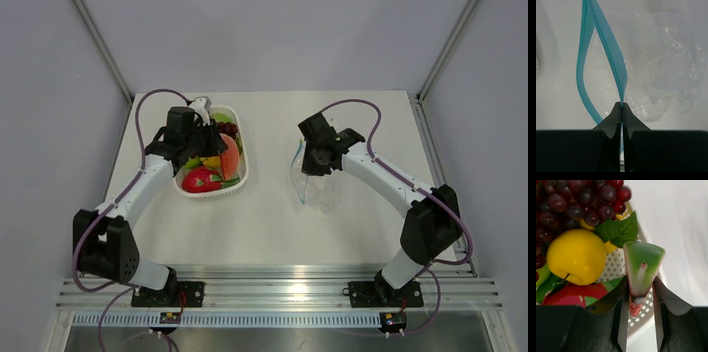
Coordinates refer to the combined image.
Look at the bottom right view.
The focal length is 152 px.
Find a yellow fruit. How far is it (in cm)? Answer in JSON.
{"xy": [576, 256], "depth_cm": 18.7}
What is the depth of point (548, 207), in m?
0.17
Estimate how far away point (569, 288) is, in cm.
21.6
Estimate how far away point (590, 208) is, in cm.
19.2
